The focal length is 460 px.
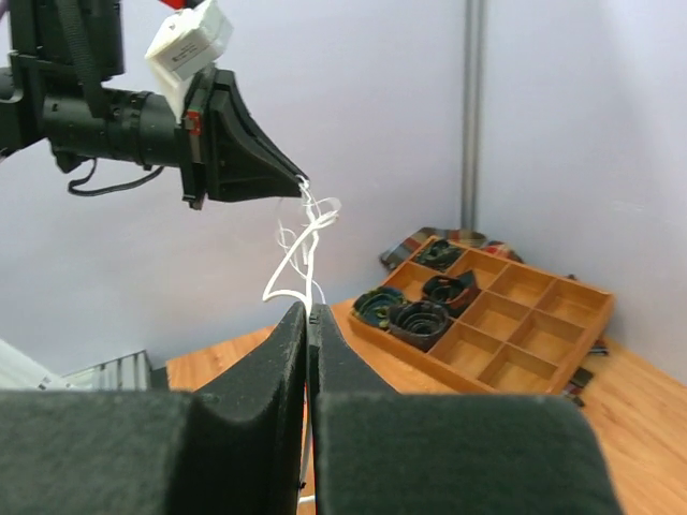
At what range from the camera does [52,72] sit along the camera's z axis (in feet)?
1.056

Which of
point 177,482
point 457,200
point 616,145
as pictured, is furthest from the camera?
point 457,200

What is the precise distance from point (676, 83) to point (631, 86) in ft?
0.197

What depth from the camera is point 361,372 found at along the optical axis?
8.8 cm

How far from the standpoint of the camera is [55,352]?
803 millimetres

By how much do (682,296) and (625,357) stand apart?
0.461 feet

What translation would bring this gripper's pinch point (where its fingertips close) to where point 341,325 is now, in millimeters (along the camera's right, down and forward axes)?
(6, 111, 734)

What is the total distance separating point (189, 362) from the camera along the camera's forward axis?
0.831 meters

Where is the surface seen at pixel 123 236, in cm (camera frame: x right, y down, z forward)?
(-37.0, -3.5, 76.5)

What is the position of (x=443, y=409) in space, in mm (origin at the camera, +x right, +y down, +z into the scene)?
(7, 11, 34)

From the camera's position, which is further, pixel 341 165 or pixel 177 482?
pixel 341 165

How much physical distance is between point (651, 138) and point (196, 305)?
778 mm

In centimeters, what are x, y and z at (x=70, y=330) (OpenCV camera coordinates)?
(-48.2, 13.0, 79.7)

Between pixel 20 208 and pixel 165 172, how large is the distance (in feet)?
0.722

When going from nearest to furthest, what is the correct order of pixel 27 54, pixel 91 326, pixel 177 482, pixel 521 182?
pixel 177 482 < pixel 27 54 < pixel 91 326 < pixel 521 182

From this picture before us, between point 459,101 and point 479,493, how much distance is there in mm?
969

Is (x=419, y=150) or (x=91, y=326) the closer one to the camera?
(x=91, y=326)

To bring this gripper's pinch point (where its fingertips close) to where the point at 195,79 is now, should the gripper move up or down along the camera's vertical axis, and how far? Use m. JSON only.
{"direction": "up", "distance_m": 0.146}

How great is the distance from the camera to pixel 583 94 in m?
0.697

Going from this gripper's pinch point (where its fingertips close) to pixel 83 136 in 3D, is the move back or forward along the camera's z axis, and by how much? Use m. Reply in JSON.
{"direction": "forward", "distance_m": 0.197}

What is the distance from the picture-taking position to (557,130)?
2.491 ft

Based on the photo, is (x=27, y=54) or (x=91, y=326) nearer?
(x=27, y=54)

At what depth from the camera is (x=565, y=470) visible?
0.101 feet

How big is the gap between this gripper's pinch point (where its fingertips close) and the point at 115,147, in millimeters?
283

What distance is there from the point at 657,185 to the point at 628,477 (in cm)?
38.1

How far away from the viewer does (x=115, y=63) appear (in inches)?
13.13

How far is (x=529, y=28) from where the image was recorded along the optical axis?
29.60 inches
